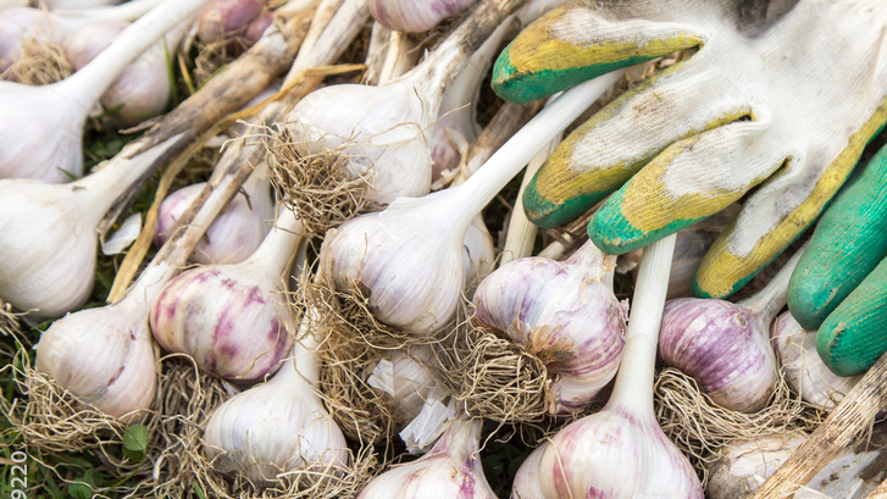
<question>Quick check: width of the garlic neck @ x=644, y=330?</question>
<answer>About 0.4 inches</answer>
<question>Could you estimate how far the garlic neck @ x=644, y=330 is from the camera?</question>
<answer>About 14.1 inches</answer>
